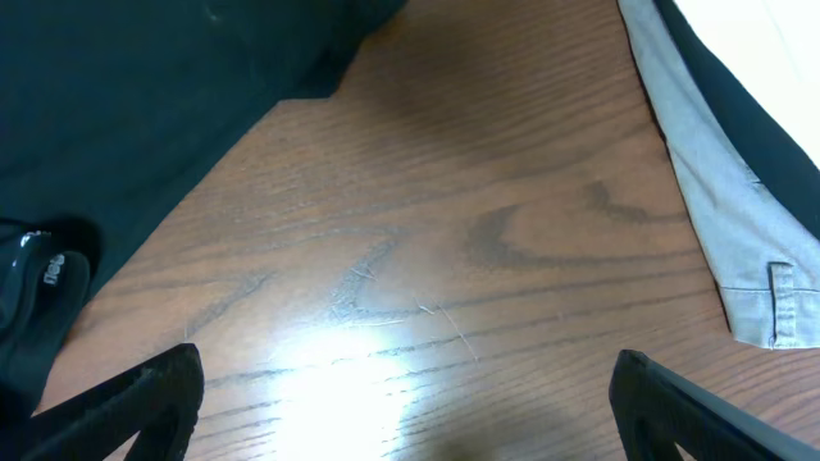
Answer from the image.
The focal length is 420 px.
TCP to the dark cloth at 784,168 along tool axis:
14.8 centimeters.
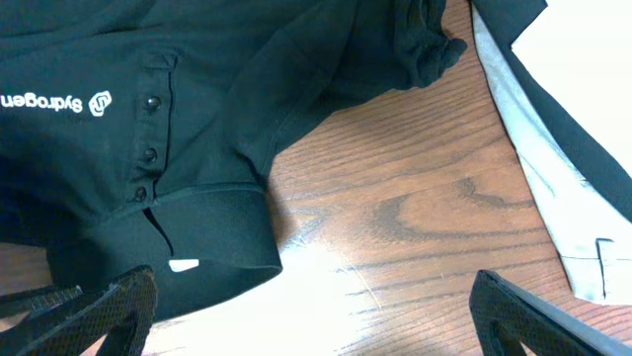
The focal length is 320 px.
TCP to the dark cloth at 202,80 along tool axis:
22.4 centimeters.
